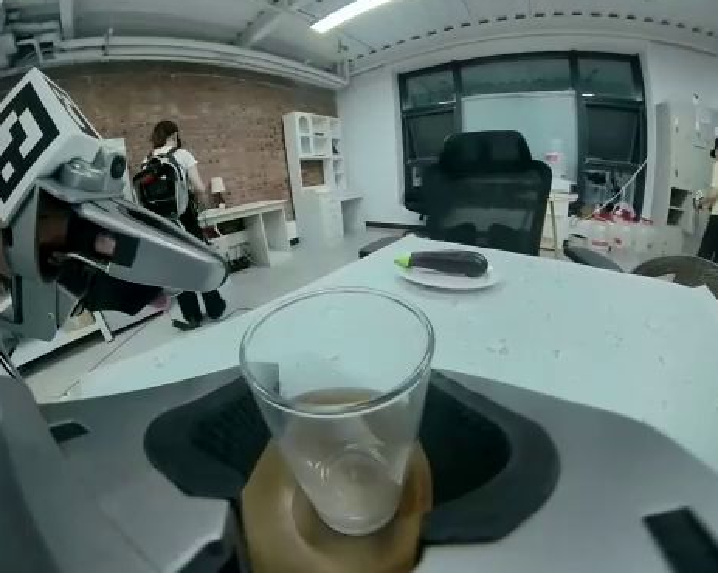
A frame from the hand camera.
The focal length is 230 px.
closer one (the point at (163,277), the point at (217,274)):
point at (163,277)
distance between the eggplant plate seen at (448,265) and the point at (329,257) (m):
2.42
